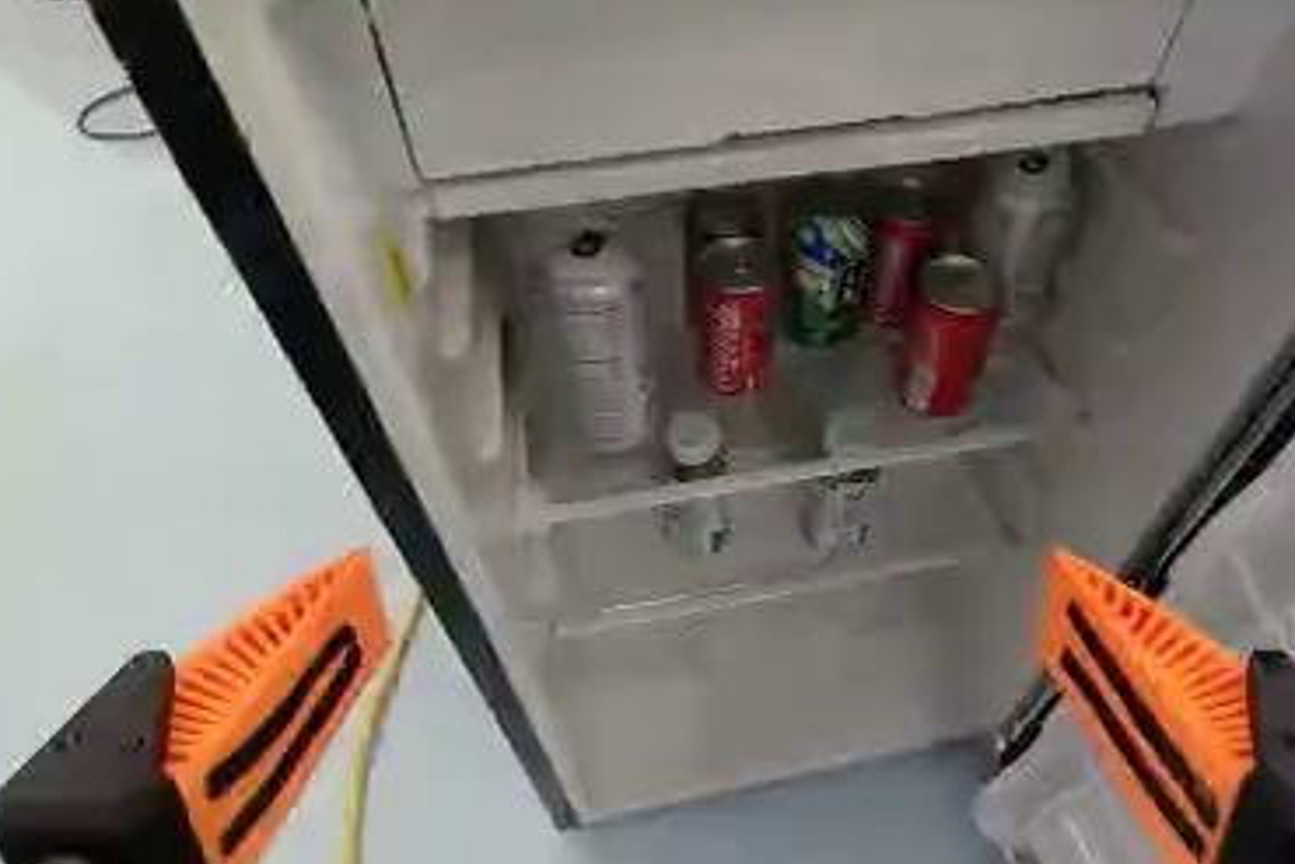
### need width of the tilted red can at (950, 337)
5.2 cm

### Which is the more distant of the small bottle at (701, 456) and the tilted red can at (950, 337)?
The small bottle

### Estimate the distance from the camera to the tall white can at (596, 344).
47.9 cm

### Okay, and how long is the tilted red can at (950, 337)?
10.8 cm

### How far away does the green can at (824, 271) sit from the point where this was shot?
56.0 cm

